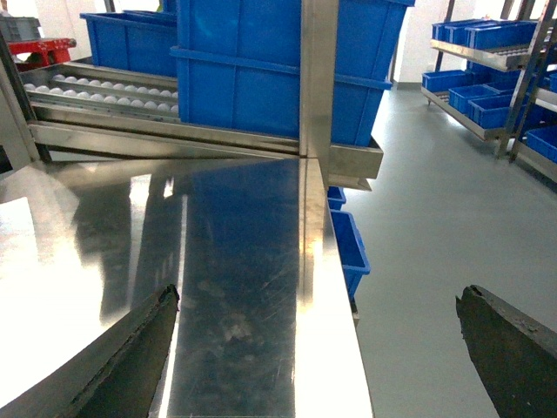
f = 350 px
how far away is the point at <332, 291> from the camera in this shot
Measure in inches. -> The camera is 15.7 in from the point at <332, 291>.
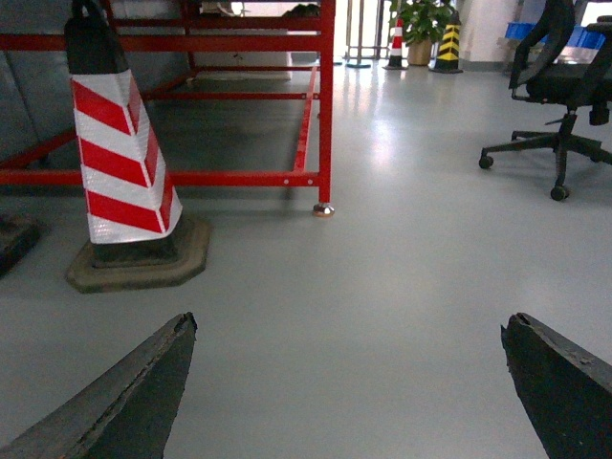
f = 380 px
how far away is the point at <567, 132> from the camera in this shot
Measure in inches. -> The camera is 64.5 in from the point at <567, 132>.
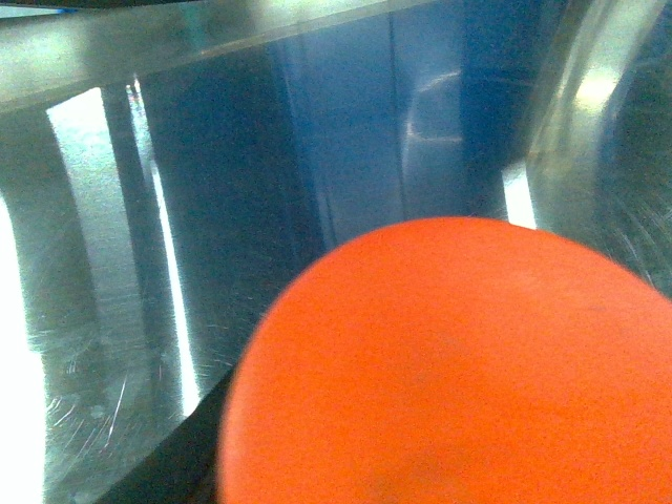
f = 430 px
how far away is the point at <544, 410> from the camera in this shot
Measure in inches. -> The camera is 2.1 in from the point at <544, 410>.
